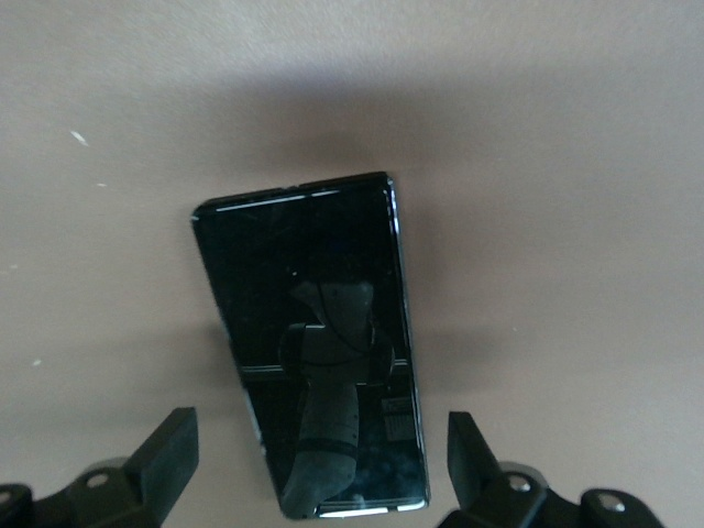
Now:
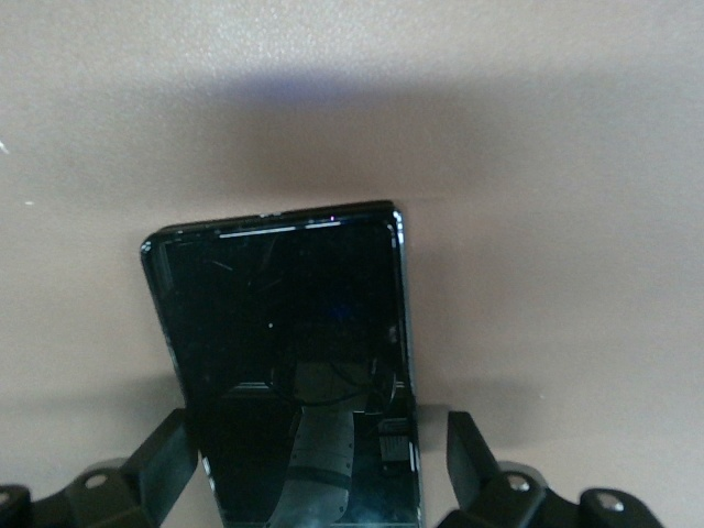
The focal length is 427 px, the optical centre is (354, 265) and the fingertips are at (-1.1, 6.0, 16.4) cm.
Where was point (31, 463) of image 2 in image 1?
[98, 403]
